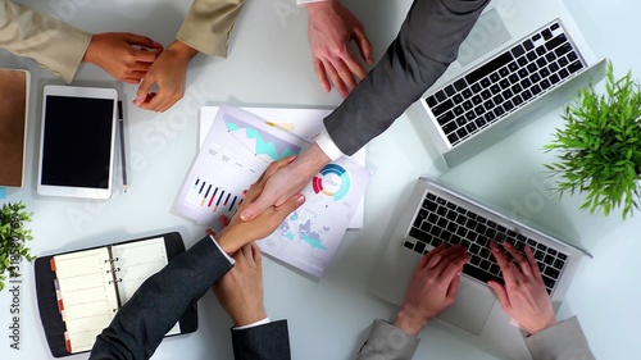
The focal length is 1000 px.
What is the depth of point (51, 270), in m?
1.799
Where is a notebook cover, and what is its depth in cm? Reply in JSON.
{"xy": [51, 302], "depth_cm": 180.1}
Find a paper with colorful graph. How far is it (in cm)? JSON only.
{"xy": [242, 168], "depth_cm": 180.5}
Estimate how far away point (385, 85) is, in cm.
159.5
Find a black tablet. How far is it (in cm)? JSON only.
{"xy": [77, 141], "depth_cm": 179.2}
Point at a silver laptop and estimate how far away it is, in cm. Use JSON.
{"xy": [471, 232], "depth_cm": 177.1}
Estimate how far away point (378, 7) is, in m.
1.802
